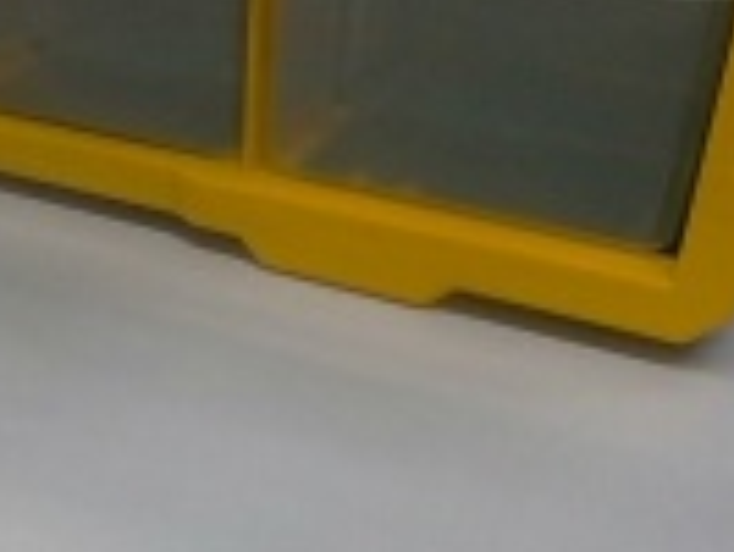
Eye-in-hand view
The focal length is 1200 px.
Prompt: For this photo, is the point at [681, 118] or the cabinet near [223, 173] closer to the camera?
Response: the point at [681, 118]

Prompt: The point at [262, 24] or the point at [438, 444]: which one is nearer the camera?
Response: the point at [438, 444]

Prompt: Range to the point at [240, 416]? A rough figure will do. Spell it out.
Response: two hundred eighty-six millimetres

